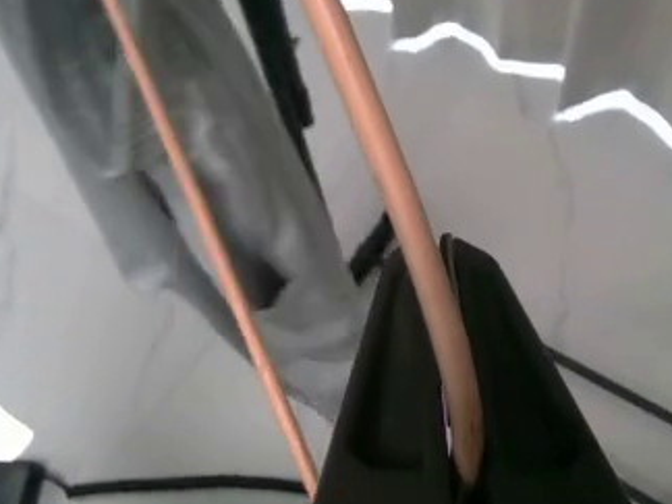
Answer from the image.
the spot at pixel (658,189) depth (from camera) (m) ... 1.3
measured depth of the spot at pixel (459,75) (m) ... 1.5
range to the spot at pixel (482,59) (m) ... 1.5
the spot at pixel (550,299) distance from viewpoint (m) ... 1.2
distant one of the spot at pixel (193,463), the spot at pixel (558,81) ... spot at pixel (558,81)
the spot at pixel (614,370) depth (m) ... 1.1
